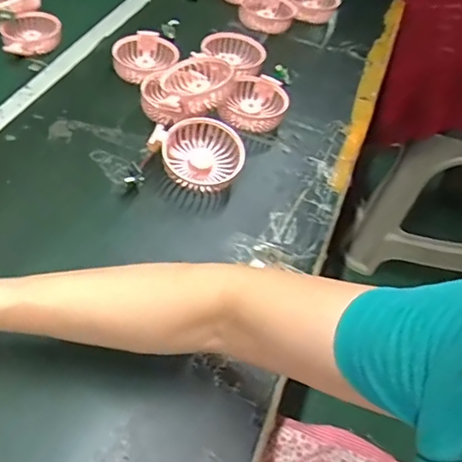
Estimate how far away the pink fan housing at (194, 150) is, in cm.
60.5
